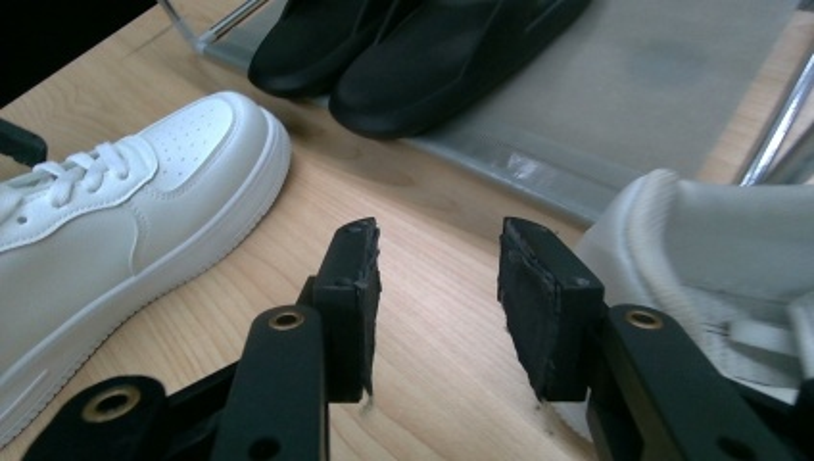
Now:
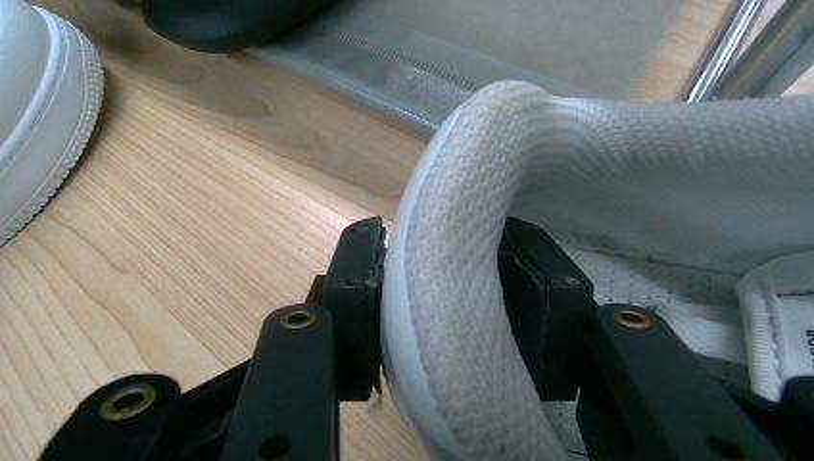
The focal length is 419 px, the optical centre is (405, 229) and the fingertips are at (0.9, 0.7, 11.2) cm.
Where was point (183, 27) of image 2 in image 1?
[362, 123]
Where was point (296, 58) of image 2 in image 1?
[438, 147]
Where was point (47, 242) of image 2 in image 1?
[243, 268]
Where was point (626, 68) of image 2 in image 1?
[690, 163]
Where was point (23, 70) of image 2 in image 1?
[254, 147]
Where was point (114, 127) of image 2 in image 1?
[291, 188]
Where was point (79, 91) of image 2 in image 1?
[279, 161]
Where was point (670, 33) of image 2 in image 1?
[722, 142]
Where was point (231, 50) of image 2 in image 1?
[387, 139]
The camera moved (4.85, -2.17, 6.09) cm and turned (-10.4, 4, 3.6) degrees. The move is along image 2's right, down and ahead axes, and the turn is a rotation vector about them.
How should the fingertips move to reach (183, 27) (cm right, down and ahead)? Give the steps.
Match in image 1: (362, 123)
Lens distortion: small
With the camera's turn undone = (362, 123) rotated by (10.4, -4, -3.6) degrees = (319, 40)
Shift in x = 319 − 183 = 136 px
Pixels from centre = 319 − 405 = -86 px
Depth = (focal length × move right − pixels from centre × move ahead) / shift = (419 × 4.85 − (-86) × 6.09) / 136 = (2032.15 − (-523.74)) / 136 = 2555.89 / 136 = 18.8 cm
Right of the camera ≈ -10.1 cm
Down from the camera ≈ -9.2 cm
From the fingertips = (right, down, depth) − fingertips = (-10.1, -9.2, 18.8) − (0.9, 0.7, 11.2) = (-11.0, -9.9, 7.6) cm
Between the fingers? no
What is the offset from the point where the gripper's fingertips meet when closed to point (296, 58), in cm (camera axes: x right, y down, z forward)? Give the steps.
Match in image 1: (438, 147)
Lens distortion: small
With the camera's turn undone = (438, 147) rotated by (10.4, -4, -3.6) degrees = (402, 63)
Shift in x = 402 − 296 = 106 px
Pixels from centre = 402 − 405 = -3 px
Depth = (focal length × move right − pixels from centre × move ahead) / shift = (419 × 4.85 − (-3) × 6.09) / 106 = (2032.15 − (-18.27)) / 106 = 2050.42 / 106 = 19.3 cm
Right of the camera = (x − centre x) × depth / focal length = (296 − 405) × 19.3 / 419 = -5.0 cm
Down from the camera = (y − centre y) × depth / focal length = (58 − 229) × 19.3 / 419 = -7.9 cm
From the fingertips = (right, down, depth) − fingertips = (-5.0, -7.9, 19.3) − (0.9, 0.7, 11.2) = (-5.9, -8.6, 8.1) cm
Between the fingers? no
